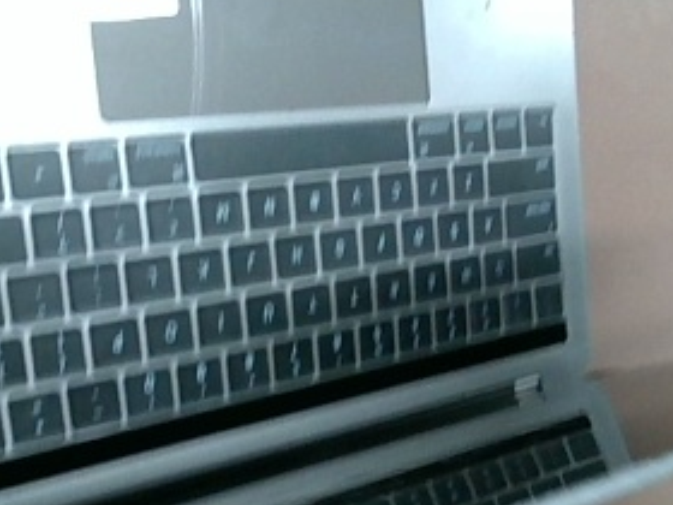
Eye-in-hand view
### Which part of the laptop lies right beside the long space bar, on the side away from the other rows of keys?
the trackpad

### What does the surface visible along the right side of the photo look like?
It is a plain, pinkish-brown surface.

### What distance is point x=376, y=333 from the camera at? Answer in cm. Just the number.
35.6

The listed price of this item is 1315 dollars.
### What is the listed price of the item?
The listed price is 1315 dollars.

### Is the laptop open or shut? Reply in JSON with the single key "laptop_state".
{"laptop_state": "open"}

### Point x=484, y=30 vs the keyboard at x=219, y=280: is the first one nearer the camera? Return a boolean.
false

